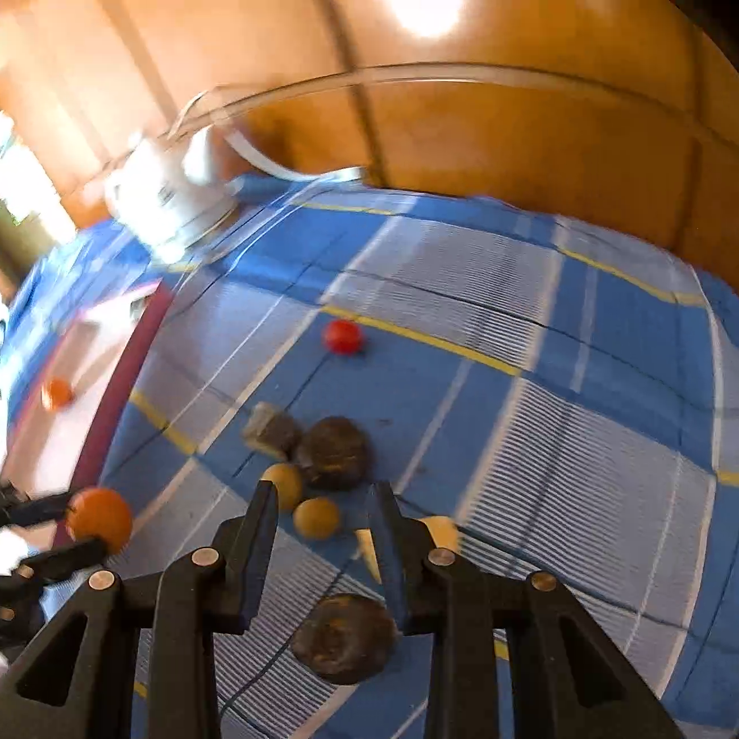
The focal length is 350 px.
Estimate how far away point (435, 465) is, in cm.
18.9
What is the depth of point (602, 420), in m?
0.17
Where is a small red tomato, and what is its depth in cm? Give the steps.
Pixel: (344, 337)
Edge pixels: (323, 336), (362, 336)
Size in the image = 362 − 323 = 39 px
Real size ≈ 2.8 cm
Distance from the camera = focal length × real size ÷ size in the image = 350 × 2.8 ÷ 39 = 25.1 cm
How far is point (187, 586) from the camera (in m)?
0.07
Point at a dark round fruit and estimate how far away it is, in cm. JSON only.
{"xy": [347, 640], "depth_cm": 12.6}
